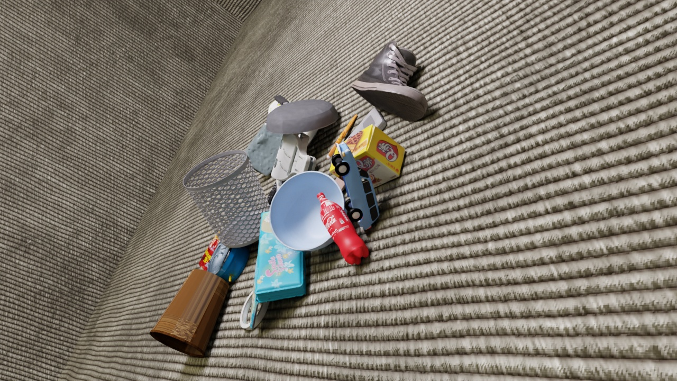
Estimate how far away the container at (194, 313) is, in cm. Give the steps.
Edges: (209, 272), (174, 349)
Real size across the view ≈ 19.8 cm
Apparent size = sqrt((209 - 174)^2 + (349 - 272)^2) = 85 px
Focal length ≈ 490 px
Distance = focal length * real size / apparent size = 490 * 19.8 / 85 = 114.1 cm
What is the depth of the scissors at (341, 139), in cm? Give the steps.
Edges: (357, 115), (326, 158)
Real size across the view ≈ 11.9 cm
Apparent size = sqrt((357 - 326)^2 + (158 - 115)^2) = 53 px
Distance = focal length * real size / apparent size = 490 * 11.9 / 53 = 110.0 cm
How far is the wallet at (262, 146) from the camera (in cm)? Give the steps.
Edges: (277, 133), (257, 171)
Real size across the view ≈ 12.0 cm
Apparent size = sqrt((277 - 257)^2 + (171 - 133)^2) = 43 px
Distance = focal length * real size / apparent size = 490 * 12.0 / 43 = 136.7 cm
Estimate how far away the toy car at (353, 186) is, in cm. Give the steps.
Edges: (341, 142), (370, 227)
Real size across the view ≈ 14.8 cm
Apparent size = sqrt((370 - 341)^2 + (227 - 142)^2) = 90 px
Distance = focal length * real size / apparent size = 490 * 14.8 / 90 = 80.6 cm
